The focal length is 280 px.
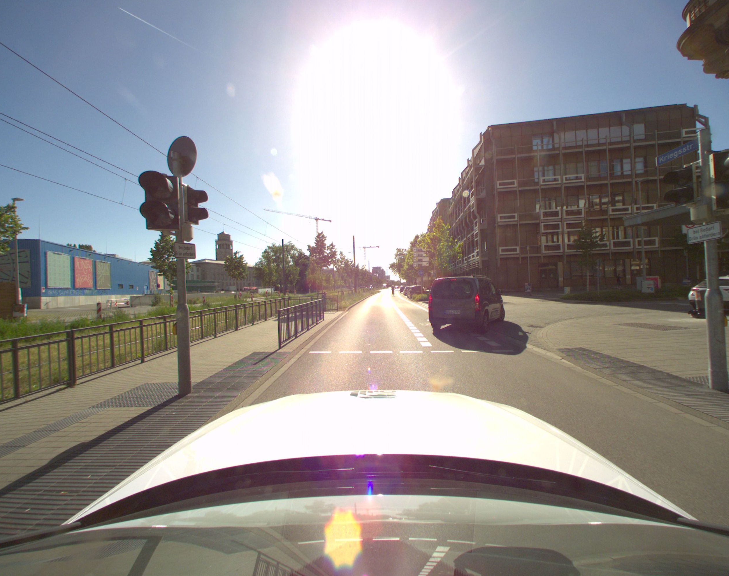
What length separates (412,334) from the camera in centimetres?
863

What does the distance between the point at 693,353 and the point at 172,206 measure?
9215 mm

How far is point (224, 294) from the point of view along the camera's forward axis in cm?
5522

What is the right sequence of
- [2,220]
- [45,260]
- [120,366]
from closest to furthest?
1. [120,366]
2. [2,220]
3. [45,260]

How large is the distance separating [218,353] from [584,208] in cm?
4062

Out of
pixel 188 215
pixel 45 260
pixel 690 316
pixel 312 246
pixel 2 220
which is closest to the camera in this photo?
pixel 188 215

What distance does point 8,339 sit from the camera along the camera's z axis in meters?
9.57

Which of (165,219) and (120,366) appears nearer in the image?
(165,219)

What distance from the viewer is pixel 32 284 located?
3363 centimetres

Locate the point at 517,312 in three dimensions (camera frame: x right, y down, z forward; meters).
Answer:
(7.39, 1.19, 13.49)

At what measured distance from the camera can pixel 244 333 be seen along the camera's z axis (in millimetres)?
9585

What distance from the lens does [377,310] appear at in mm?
17093

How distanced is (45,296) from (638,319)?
2123 inches

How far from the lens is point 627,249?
105 feet

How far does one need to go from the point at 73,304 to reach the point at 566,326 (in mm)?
55660

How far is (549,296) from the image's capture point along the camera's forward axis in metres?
24.2

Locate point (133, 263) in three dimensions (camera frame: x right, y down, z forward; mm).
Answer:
(-46952, -4865, 58057)

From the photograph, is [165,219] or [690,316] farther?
[690,316]

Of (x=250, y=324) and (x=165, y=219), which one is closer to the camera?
(x=165, y=219)

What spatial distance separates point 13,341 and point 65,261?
40041 mm

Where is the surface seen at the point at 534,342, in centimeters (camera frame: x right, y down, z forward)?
(426, 136, 700)

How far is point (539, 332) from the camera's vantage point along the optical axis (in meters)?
8.49

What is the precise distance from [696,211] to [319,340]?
1063 cm
